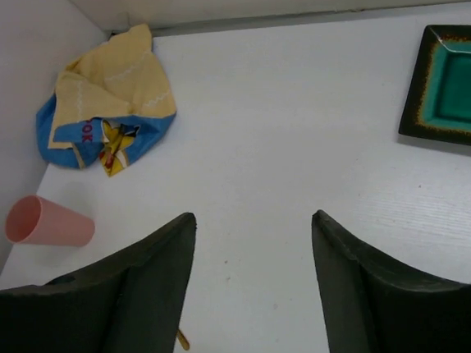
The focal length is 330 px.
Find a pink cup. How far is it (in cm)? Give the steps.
Location: (41, 230)
Edges: (49, 244), (50, 201)
Span in the image = √((50 - 49)² + (244 - 201)²) = 43 px
Real span ≈ 7.6 cm
Depth = focal length · real span / span in the image = 330 · 7.6 / 43 = 58.3 cm
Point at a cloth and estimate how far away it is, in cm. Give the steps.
Location: (110, 109)
Edges: (39, 149), (165, 75)
Span in the image = √((165 - 39)² + (149 - 75)²) = 146 px
Real span ≈ 35.1 cm
Depth = focal length · real span / span in the image = 330 · 35.1 / 146 = 79.3 cm
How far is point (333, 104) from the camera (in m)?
0.57
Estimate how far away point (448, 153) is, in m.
0.48
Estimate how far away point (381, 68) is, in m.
0.56
